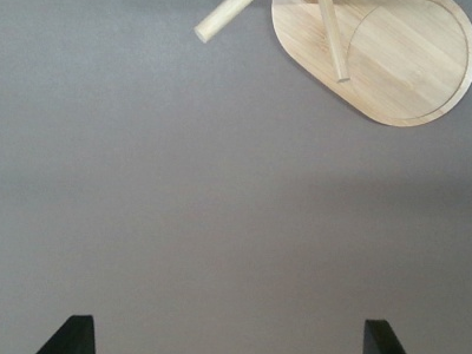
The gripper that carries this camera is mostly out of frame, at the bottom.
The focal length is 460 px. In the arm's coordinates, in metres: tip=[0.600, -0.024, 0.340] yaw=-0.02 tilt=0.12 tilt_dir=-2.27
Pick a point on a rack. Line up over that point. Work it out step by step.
Rack: pixel (385, 48)
Going straight down, the gripper lands at: (273, 170)
Gap right in the picture ≈ 0.114 m
Gap up in the picture ≈ 0.126 m
Picture right, in the arm's axes = (cos(yaw), sin(yaw)) = (cos(-0.02), sin(-0.02)) = (1.000, -0.020)
Picture up, in the arm's axes = (-sin(yaw), cos(yaw)) = (0.020, 1.000)
Move = gap right · picture right + gap up · picture up = 0.114 · (1.000, -0.020) + 0.126 · (0.020, 1.000) = (0.117, 0.124) m
Goal = tip + move = (0.600, -0.024) + (0.117, 0.124) = (0.717, 0.100) m
Length of the move = √(0.117² + 0.124²) = 0.170 m
Lined up already (within 0.02 m)? 0.170 ≥ 0.02, so no
